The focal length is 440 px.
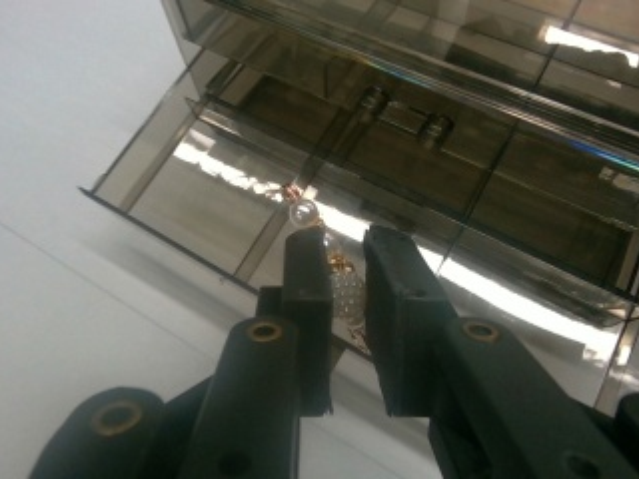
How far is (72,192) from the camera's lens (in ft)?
0.825

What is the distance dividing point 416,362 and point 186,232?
0.613ft

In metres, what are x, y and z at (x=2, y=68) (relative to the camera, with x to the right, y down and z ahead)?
(-0.222, -0.120, 0.295)

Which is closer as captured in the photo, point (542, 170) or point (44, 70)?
point (542, 170)

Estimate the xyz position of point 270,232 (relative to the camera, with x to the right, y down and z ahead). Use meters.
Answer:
(-0.027, -0.004, 0.236)

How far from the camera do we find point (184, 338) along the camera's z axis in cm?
21.4

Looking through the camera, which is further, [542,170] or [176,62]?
[176,62]

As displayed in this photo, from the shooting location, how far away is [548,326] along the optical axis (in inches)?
8.26

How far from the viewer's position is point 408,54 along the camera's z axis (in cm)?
15.1

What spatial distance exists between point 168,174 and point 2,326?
11.8 cm

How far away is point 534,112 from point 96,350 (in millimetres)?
217

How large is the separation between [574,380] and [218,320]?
6.67 inches

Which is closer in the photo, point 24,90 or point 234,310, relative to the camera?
point 234,310

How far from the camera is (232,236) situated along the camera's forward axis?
236mm

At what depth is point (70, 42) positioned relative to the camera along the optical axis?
0.995 ft

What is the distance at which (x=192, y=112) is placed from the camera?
0.224m

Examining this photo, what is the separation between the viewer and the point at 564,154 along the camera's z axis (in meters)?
0.142

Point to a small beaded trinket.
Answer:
(336, 286)
